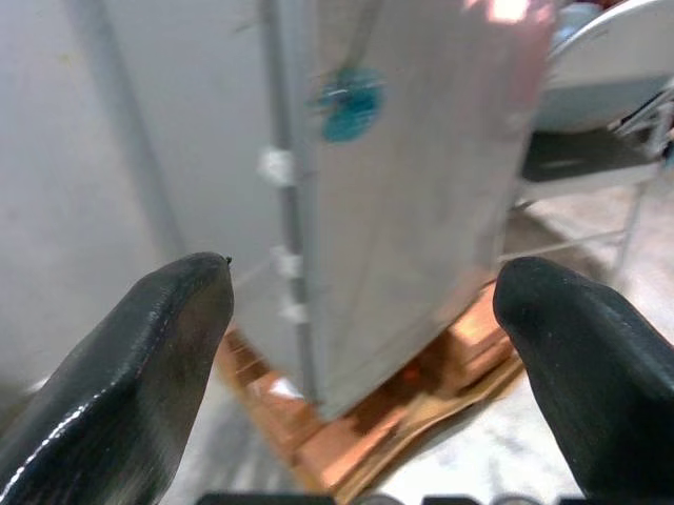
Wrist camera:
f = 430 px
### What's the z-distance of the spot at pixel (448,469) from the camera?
Maybe 81.9 cm.

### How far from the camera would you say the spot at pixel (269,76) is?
33.8 cm, roughly.

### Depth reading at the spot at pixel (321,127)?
The camera is 38.4 cm from the spot at pixel (321,127).

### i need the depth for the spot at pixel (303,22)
About 32.9 cm.

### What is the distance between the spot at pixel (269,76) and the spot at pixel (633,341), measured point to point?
Around 33.0 cm.

